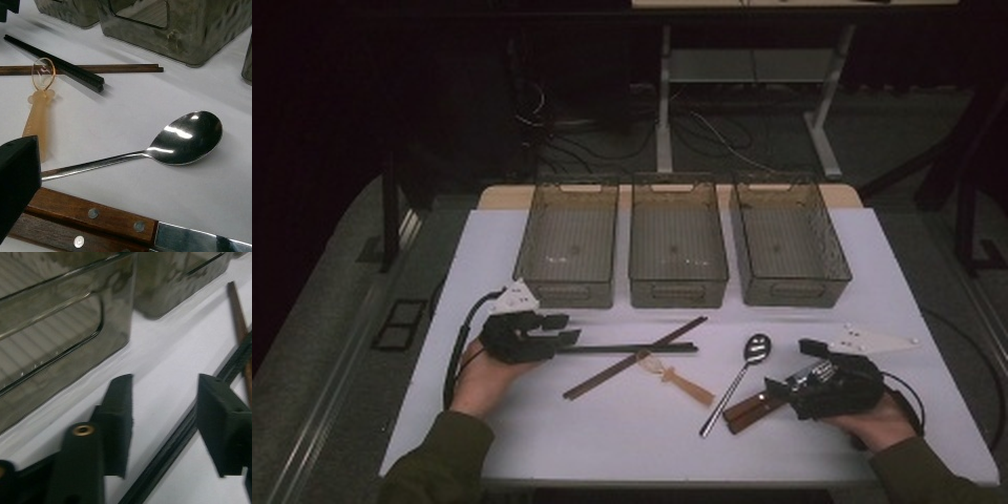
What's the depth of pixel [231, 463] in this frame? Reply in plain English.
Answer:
The range from the camera to pixel [231, 463] is 0.074 m.
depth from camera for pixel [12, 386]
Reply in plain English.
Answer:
The camera sees pixel [12, 386] at a depth of 0.121 m.
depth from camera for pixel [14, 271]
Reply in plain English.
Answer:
The picture puts pixel [14, 271] at a depth of 0.242 m.
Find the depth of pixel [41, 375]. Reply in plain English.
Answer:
Measured from the camera, pixel [41, 375] is 0.133 m away.
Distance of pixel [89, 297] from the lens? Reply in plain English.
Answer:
As far as I can tell, pixel [89, 297] is 0.129 m from the camera.
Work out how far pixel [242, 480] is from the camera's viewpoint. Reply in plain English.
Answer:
From the viewpoint of this photo, pixel [242, 480] is 0.126 m away.
